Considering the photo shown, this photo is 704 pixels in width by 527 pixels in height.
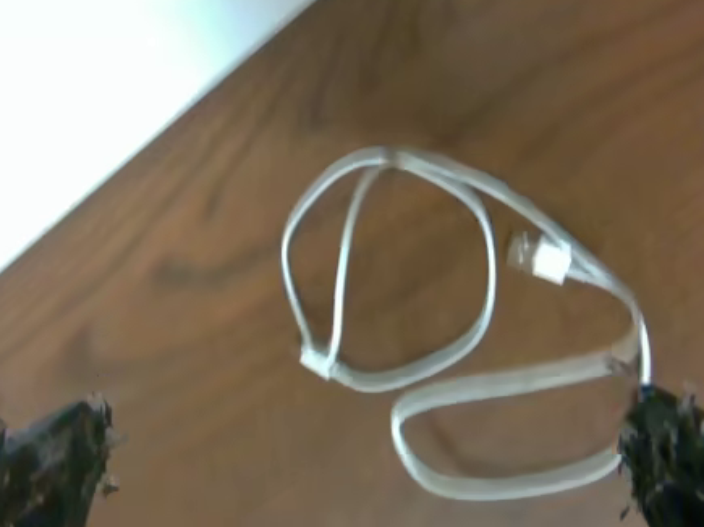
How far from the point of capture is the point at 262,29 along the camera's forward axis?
0.908 ft

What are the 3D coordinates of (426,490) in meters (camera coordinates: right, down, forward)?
(0.033, 0.101, 0.235)

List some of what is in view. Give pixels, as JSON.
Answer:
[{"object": "white cable", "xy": [542, 257]}]

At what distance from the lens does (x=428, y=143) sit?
25.1cm

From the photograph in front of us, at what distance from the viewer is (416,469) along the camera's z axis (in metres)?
0.237

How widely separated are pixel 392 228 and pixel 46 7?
0.559 ft

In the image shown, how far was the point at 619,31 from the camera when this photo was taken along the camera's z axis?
9.19 inches

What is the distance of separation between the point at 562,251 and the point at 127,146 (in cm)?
23.3

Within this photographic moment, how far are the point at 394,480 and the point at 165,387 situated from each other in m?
0.126

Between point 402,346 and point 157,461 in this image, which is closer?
point 402,346

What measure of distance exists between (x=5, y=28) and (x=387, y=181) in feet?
0.556

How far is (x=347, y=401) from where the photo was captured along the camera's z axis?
0.816 ft

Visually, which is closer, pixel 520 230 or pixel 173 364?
pixel 520 230

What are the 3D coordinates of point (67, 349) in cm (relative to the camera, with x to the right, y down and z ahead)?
(-15.9, 4.8, 29.2)

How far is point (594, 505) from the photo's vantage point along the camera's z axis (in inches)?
8.58

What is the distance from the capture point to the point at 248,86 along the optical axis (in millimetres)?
278

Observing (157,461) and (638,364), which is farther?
(157,461)

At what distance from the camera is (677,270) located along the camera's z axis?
21.8cm
